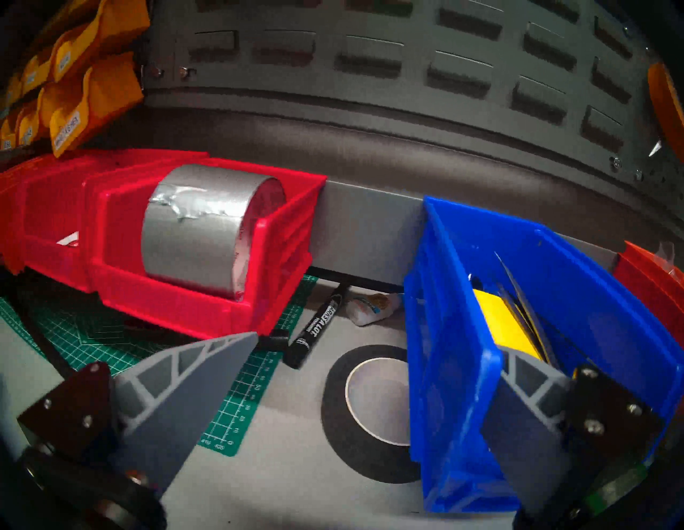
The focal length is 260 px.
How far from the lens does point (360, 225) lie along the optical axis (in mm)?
225

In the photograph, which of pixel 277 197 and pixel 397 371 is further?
pixel 397 371

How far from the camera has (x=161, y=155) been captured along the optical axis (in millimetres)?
220

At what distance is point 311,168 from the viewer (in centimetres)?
32.0

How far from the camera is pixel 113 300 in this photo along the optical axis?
131 millimetres

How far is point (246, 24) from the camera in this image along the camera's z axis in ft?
0.621

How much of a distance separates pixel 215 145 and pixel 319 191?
0.166 meters

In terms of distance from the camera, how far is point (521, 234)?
8.20 inches

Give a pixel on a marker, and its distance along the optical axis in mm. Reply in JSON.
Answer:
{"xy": [318, 326], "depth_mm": 265}

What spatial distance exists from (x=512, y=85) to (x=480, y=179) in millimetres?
123

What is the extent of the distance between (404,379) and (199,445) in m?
0.165

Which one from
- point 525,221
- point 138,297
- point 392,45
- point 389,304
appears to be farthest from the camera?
point 389,304

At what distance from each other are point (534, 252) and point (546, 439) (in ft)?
0.636

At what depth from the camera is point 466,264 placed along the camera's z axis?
0.225 meters

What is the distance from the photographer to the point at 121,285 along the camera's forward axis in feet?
0.408

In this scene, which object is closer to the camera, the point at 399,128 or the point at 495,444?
the point at 495,444

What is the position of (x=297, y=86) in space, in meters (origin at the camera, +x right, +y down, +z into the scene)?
(-0.038, -0.157, 0.210)

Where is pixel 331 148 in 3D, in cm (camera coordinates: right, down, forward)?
(-1.2, -14.2, 30.6)

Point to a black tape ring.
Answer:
(370, 407)
